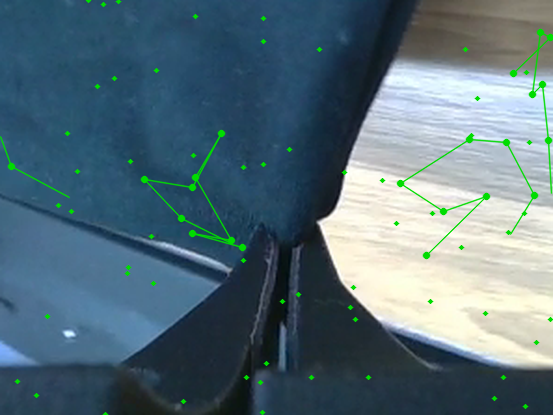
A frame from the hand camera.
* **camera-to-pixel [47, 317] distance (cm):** 47.8
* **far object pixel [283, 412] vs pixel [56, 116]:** pixel [56, 116]
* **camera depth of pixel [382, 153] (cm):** 24.6
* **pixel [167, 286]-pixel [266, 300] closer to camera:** pixel [266, 300]
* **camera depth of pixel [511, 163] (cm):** 21.6
